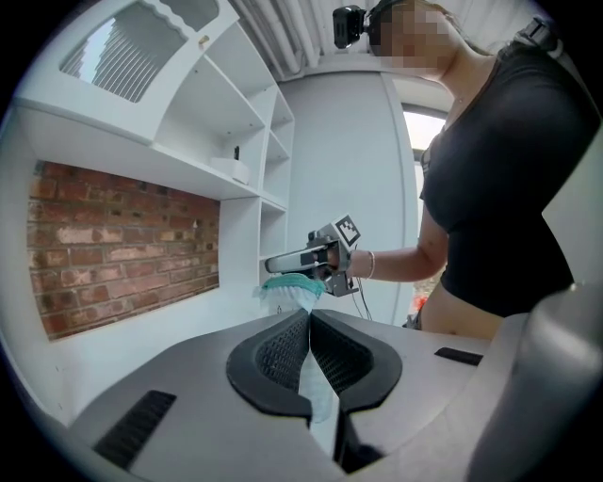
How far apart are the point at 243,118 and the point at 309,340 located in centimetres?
72.4

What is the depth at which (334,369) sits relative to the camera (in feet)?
0.240

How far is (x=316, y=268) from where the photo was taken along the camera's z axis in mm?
276

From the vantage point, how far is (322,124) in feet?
2.980

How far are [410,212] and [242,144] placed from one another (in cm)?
103.8

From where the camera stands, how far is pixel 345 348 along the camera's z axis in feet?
0.221

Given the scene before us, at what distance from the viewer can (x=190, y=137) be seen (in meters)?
0.401

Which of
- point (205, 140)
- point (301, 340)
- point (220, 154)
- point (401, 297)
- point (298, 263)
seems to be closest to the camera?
point (301, 340)

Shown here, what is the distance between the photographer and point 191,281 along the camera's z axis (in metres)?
0.545

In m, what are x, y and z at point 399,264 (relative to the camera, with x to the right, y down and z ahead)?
(0.214, 0.054, 0.288)

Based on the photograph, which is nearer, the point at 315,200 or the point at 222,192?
the point at 222,192

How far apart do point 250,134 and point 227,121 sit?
114 millimetres

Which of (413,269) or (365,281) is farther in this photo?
(365,281)

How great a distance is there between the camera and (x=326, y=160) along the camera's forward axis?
0.902 m

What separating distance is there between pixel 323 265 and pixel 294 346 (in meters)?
0.185

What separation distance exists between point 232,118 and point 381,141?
951mm

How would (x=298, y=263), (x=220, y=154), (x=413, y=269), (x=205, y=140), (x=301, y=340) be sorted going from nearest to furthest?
1. (x=301, y=340)
2. (x=298, y=263)
3. (x=413, y=269)
4. (x=205, y=140)
5. (x=220, y=154)

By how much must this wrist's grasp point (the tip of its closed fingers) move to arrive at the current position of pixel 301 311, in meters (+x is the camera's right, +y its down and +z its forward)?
(-0.012, 0.000, -0.009)

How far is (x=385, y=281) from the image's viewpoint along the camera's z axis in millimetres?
840

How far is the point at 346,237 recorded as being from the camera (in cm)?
25.8

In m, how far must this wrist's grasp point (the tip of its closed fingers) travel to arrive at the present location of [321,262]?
0.142

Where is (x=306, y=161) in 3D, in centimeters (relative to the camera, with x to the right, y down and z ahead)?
(0.6, -55.5, 92.6)

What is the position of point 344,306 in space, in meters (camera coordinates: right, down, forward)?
(0.249, 0.430, 0.858)

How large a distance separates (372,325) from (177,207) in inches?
28.32

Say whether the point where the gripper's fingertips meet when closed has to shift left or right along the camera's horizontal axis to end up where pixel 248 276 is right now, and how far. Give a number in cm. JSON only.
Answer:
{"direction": "left", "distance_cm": 25.0}

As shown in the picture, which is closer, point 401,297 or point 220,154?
point 220,154

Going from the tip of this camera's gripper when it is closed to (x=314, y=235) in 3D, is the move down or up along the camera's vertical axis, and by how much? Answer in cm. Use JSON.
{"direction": "up", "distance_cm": 6.3}
